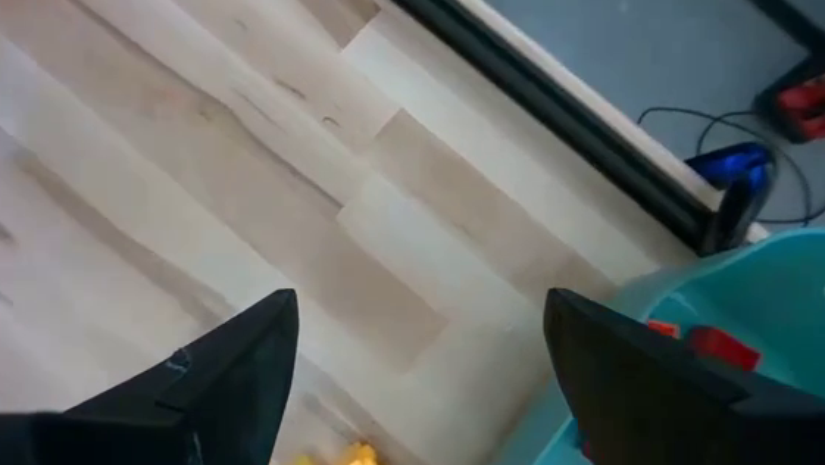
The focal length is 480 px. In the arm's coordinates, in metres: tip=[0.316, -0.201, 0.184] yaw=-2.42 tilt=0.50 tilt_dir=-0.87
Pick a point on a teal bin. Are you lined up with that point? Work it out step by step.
Teal bin: pixel (766, 292)
Going straight down, the gripper lands at: (401, 304)
Gap right in the image ~ 0.197 m
Gap up in the image ~ 0.007 m
Image right, in the arm's axes = (cos(yaw), sin(yaw)) = (cos(-2.42), sin(-2.42)) = (-0.751, -0.661)
Image up, in the arm's axes = (-sin(yaw), cos(yaw)) = (0.661, -0.751)
Move = gap right * image right + gap up * image up = 0.197 * (-0.751, -0.661) + 0.007 * (0.661, -0.751) = (-0.143, -0.135) m
Goal = tip + move = (0.316, -0.201) + (-0.143, -0.135) = (0.173, -0.336) m
Distance to move = sqrt((-0.143)**2 + (-0.135)**2) = 0.197 m
Lined up (within 0.02 m)? 0.197 >= 0.02, so no
